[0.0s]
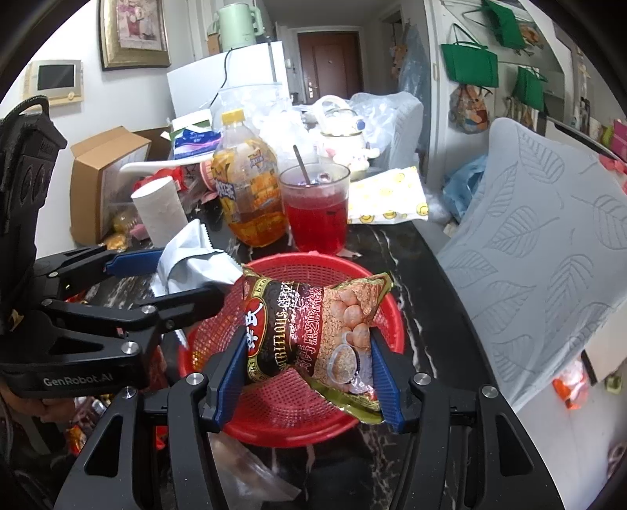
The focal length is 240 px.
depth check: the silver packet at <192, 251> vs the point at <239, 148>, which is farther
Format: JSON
{"value": "point at <239, 148>"}

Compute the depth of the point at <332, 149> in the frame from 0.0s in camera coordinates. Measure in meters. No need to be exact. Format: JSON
{"value_m": 0.40}

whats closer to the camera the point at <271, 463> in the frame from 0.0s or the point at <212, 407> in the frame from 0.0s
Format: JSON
{"value": "point at <212, 407> in the frame from 0.0s"}

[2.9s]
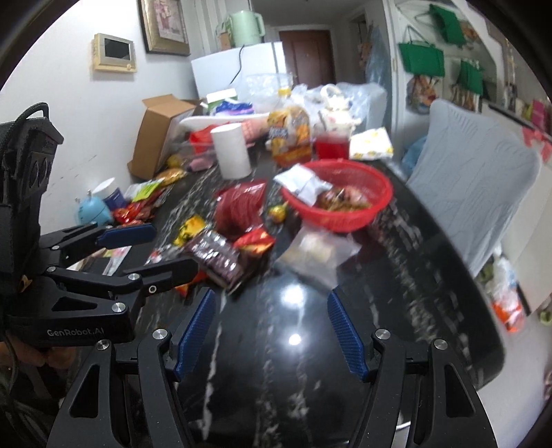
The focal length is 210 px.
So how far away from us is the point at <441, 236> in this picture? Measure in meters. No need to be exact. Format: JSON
{"value_m": 0.27}

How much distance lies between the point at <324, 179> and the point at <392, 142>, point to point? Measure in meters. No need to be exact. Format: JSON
{"value_m": 1.89}

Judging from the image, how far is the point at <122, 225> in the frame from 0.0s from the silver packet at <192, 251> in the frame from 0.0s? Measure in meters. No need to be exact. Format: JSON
{"value_m": 0.47}

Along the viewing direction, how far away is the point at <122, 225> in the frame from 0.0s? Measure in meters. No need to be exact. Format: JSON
{"value_m": 0.43}

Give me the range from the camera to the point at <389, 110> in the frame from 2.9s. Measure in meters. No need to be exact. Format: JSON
{"value_m": 1.58}

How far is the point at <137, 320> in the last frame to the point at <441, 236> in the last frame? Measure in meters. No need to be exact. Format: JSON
{"value_m": 0.49}

